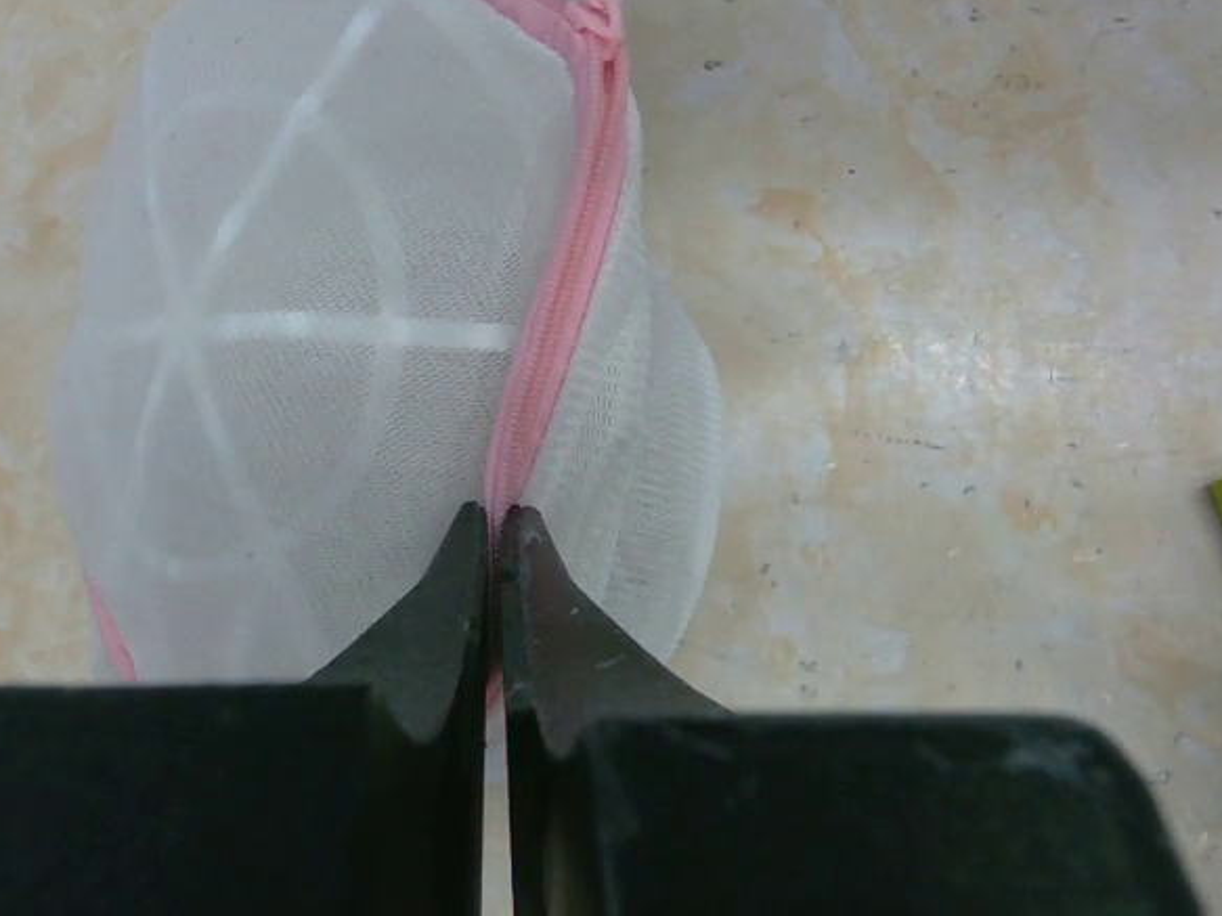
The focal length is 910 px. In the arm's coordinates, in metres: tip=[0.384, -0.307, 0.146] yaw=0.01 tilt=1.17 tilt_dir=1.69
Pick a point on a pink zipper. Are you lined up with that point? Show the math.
Pink zipper: at (575, 26)
Spot straight below the gripper: (606, 597)
Error right in the picture ≈ 0.019 m, after correcting for the viewing angle (in raw pixels, the point is left of the landing spot)
Error up in the picture ≈ 0.075 m
Picture right, in the arm's axes = (cos(yaw), sin(yaw)) = (cos(0.01), sin(0.01)) = (1.000, 0.010)
Picture up, in the arm's axes = (-sin(yaw), cos(yaw)) = (-0.010, 1.000)
Move = error right · picture right + error up · picture up = 0.019 · (1.000, 0.010) + 0.075 · (-0.010, 1.000) = (0.018, 0.075) m
Target = tip + move = (0.384, -0.307) + (0.018, 0.075) = (0.402, -0.232) m
Length of the move = √(0.018² + 0.075²) = 0.077 m
Lined up (within 0.02 m)? 0.077 ≥ 0.02, so no
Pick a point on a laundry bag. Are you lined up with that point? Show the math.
Laundry bag: at (384, 340)
Spot straight below the gripper: (606, 597)
Error right in the picture ≈ -0.016 m
Error up in the picture ≈ 0.029 m
Picture right, in the arm's axes = (cos(yaw), sin(yaw)) = (cos(0.01), sin(0.01)) = (1.000, 0.010)
Picture up, in the arm's axes = (-sin(yaw), cos(yaw)) = (-0.010, 1.000)
Move = error right · picture right + error up · picture up = -0.016 · (1.000, 0.010) + 0.029 · (-0.010, 1.000) = (-0.016, 0.029) m
Target = tip + move = (0.384, -0.307) + (-0.016, 0.029) = (0.368, -0.278) m
Length of the move = √((-0.016)² + 0.029²) = 0.033 m
Lined up (within 0.02 m)? 0.033 ≥ 0.02, so no
